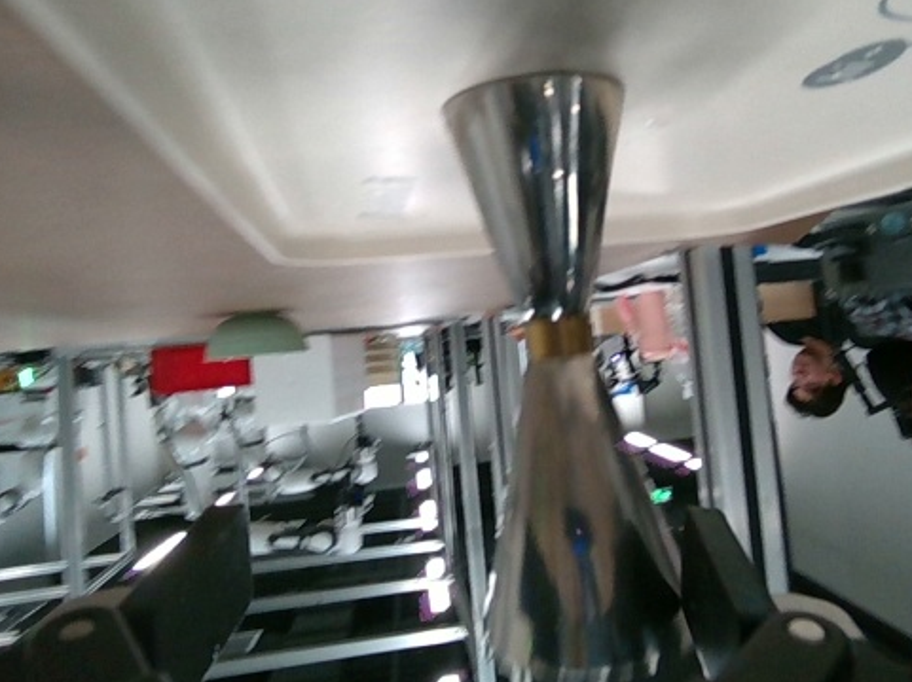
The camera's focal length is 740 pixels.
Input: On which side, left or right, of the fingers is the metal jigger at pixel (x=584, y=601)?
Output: Right
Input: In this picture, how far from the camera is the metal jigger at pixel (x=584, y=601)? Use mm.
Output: 141 millimetres
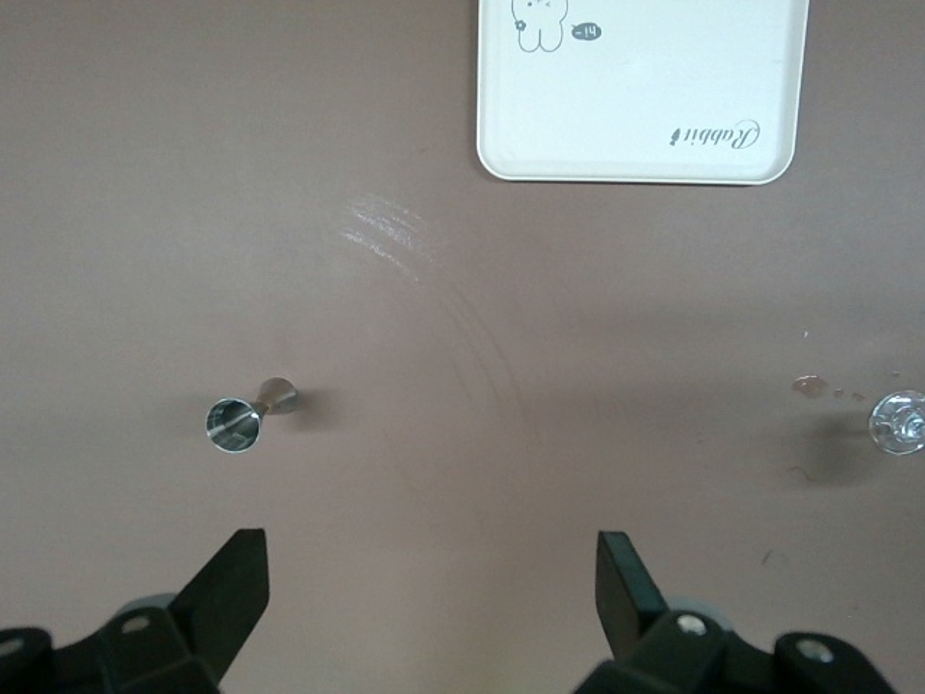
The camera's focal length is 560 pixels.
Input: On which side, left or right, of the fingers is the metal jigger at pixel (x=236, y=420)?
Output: Left
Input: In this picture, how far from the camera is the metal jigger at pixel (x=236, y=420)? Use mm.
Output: 480 millimetres
